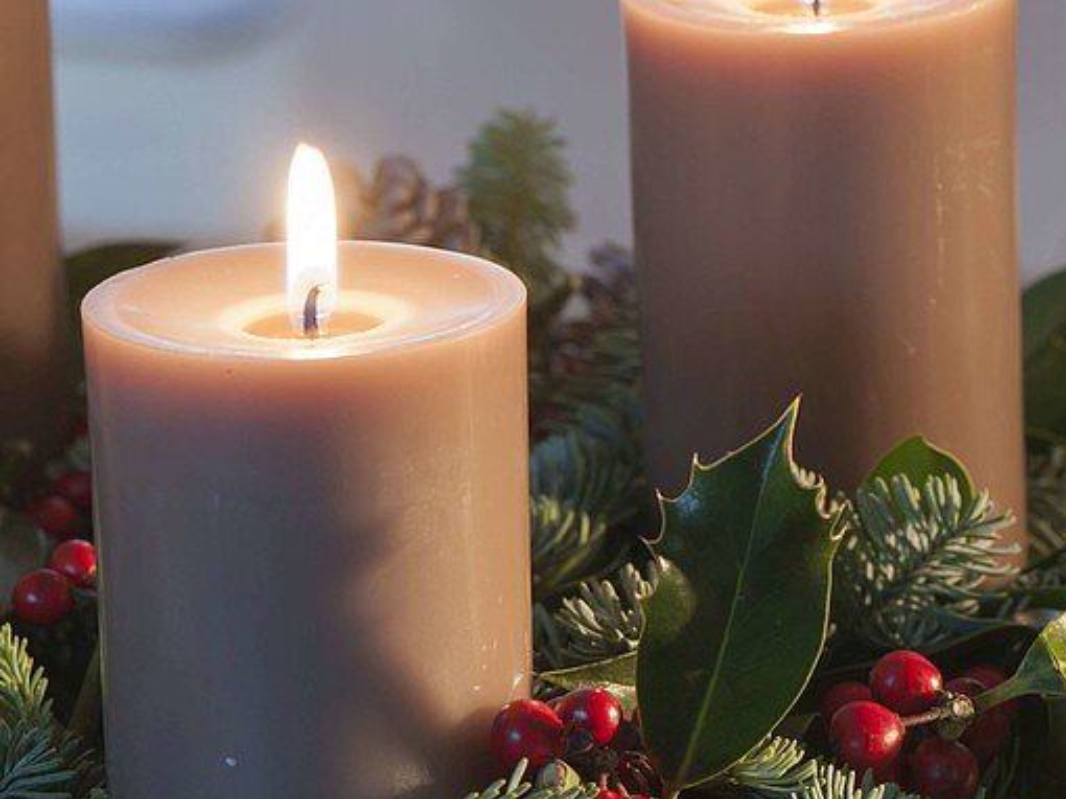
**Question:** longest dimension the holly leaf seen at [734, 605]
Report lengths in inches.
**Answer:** Around 2.5 in, longest side.

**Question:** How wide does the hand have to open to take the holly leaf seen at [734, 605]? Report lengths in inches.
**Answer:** 1.1 in, roughly.

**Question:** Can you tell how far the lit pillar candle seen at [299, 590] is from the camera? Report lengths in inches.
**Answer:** 26.4 in or so.

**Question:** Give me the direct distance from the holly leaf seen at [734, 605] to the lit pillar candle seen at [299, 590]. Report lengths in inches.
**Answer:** Best guess: 2.9 in.

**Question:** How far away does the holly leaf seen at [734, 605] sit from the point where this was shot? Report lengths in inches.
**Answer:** 27.7 in, roughly.

